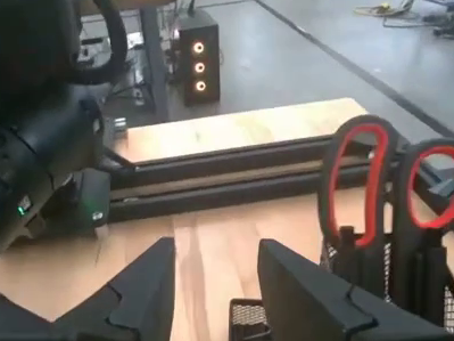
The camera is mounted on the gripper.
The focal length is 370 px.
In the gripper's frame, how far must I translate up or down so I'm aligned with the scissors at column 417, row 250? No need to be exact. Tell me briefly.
You'd move 2cm down.
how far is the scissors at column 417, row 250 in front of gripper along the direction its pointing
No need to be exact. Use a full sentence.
Measured along the approach axis, the fingertips are short of the scissors at column 417, row 250 by 5cm.
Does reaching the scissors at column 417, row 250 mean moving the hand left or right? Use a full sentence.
In the photo, the scissors at column 417, row 250 is found to the right of the gripper.
